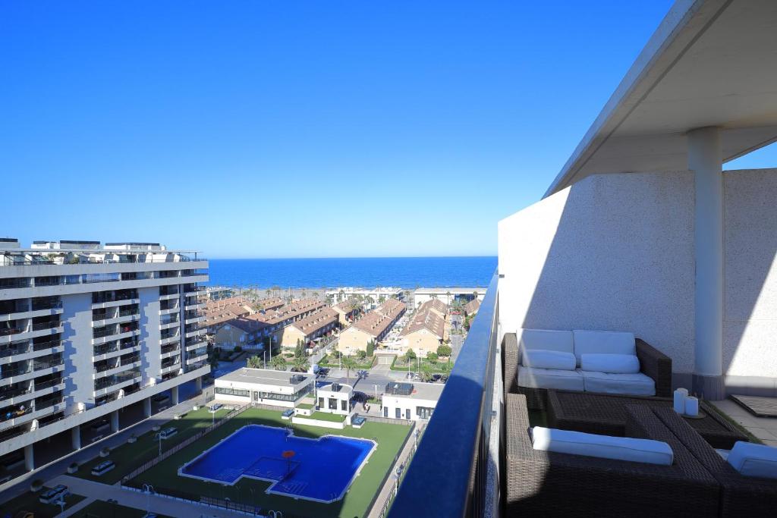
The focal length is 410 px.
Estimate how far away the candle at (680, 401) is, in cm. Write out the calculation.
Opposite edges: (682, 387), (678, 413)
Real span ≈ 21.9 cm
Span in the image = sqrt((682 - 678)^2 + (413 - 387)^2) = 26 px
Distance = focal length * real span / span in the image = 410 * 21.9 / 26 = 345.3 cm
